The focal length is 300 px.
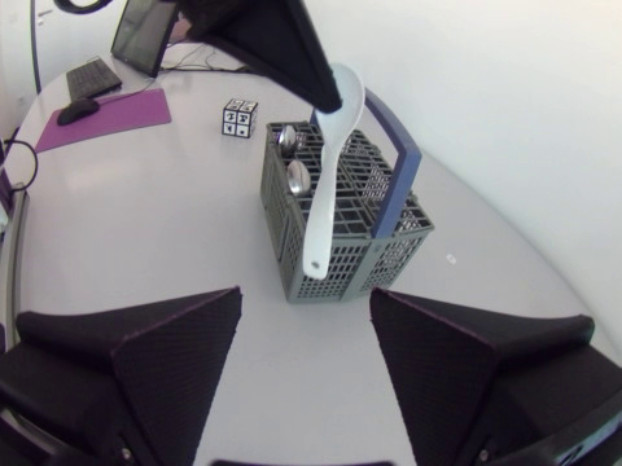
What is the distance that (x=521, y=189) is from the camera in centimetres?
53.8

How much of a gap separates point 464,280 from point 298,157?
1.041 ft

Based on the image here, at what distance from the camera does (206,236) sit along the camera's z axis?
15.01 inches

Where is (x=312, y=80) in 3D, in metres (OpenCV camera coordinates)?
(0.001, -0.070, 0.123)

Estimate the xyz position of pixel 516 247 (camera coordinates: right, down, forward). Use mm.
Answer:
(434, 37, 515)

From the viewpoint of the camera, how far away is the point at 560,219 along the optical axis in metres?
0.473

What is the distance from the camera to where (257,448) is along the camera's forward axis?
0.710 ft

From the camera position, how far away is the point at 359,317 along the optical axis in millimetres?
342

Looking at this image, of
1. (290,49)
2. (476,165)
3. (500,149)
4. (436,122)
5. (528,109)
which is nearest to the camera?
(290,49)

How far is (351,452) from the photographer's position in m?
0.228

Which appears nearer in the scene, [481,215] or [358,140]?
[358,140]

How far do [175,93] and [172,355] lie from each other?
2.694 feet

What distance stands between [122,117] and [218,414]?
0.659 meters

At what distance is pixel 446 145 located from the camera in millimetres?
669

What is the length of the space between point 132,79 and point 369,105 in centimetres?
89.0

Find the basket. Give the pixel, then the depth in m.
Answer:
[341,264], 0.296 m

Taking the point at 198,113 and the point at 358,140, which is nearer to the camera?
the point at 358,140

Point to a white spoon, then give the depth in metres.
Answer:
(328, 170), 0.143 metres

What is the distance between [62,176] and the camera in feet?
1.281
